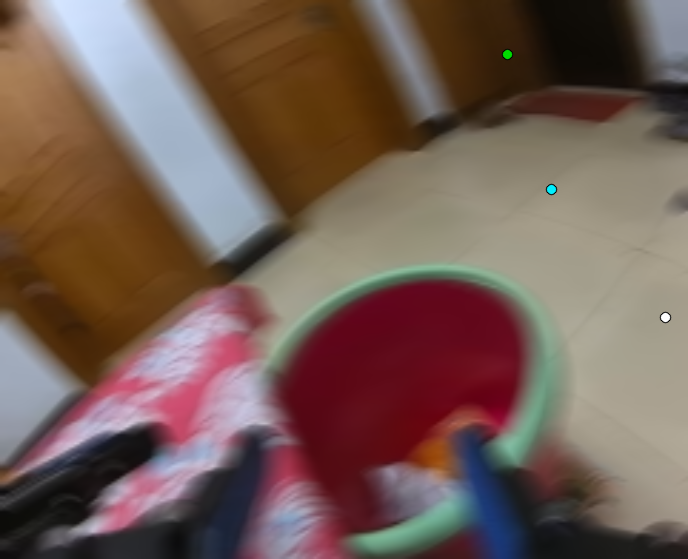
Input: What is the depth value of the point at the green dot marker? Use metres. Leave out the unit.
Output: 2.19
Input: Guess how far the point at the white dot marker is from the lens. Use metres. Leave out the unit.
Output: 0.71
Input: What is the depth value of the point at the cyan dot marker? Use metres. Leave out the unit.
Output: 1.33
